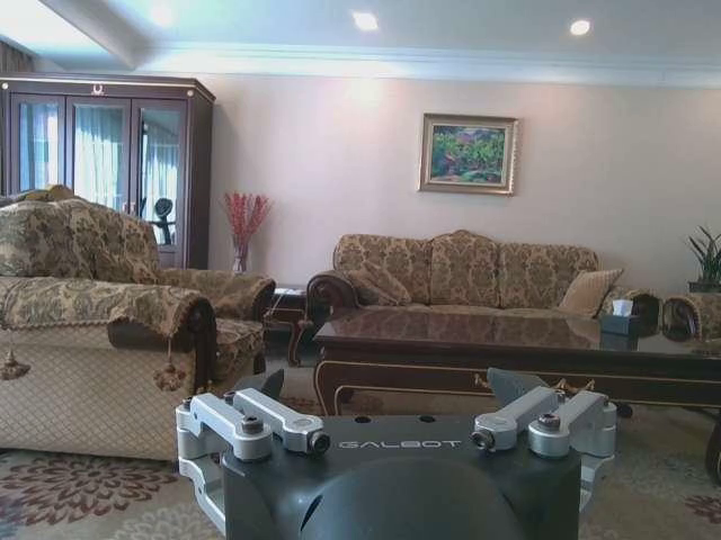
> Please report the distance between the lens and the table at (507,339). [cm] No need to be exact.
174 cm
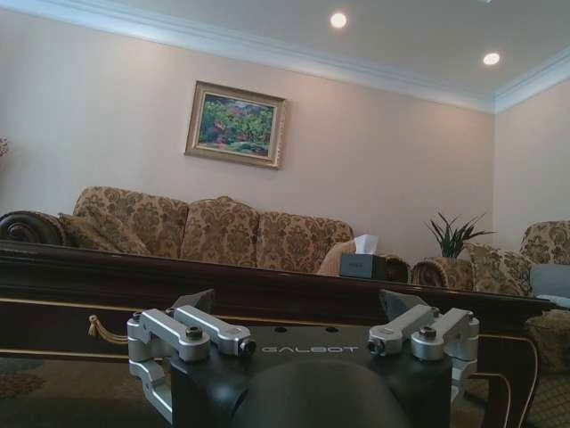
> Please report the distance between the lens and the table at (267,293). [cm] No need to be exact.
72 cm
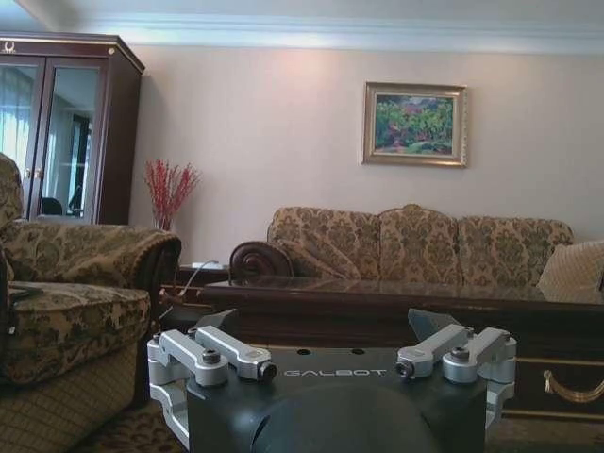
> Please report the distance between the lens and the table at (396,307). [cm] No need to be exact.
64 cm
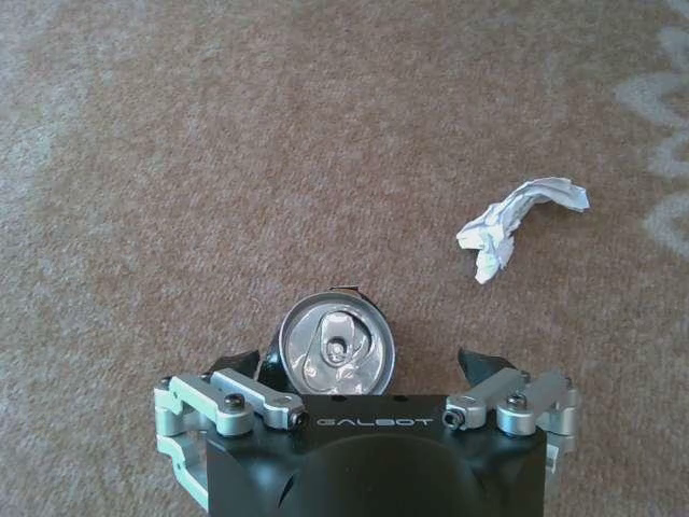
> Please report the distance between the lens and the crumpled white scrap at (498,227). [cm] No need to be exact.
23 cm
